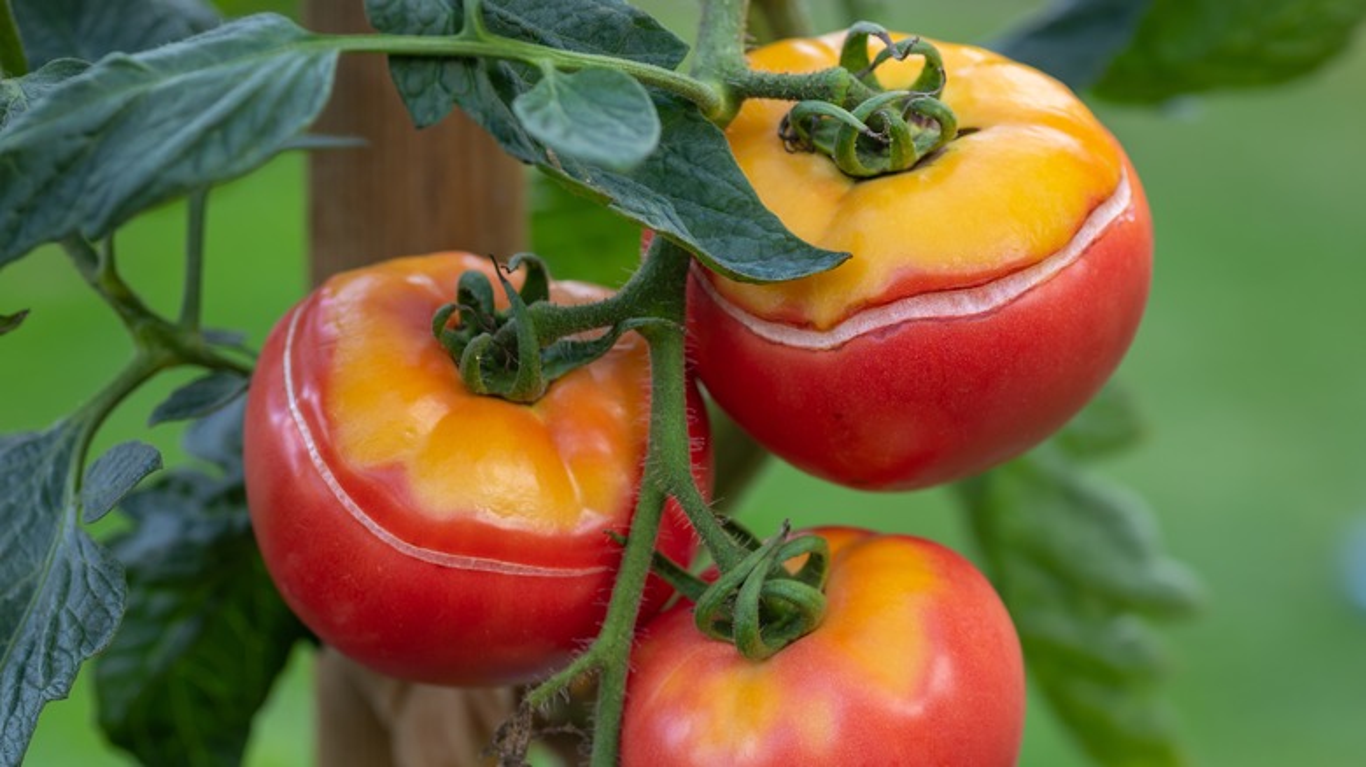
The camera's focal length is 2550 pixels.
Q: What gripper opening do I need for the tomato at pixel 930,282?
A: 8.2 centimeters
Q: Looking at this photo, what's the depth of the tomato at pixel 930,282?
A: 42.6 centimeters
